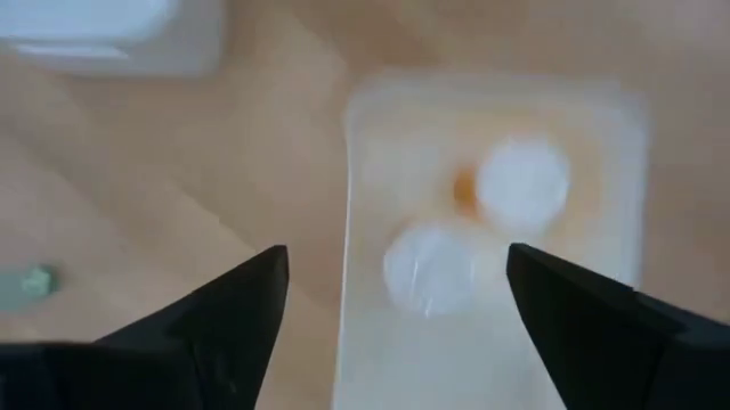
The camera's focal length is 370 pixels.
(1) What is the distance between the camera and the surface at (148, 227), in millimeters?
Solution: 256 mm
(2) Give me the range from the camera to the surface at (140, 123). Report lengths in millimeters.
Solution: 257 mm
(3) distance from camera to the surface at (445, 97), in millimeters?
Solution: 259 mm
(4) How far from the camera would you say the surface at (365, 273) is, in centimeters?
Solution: 25.6 cm
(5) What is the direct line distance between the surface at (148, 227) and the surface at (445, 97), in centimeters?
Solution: 22.6 cm
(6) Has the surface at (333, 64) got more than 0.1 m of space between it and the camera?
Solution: yes
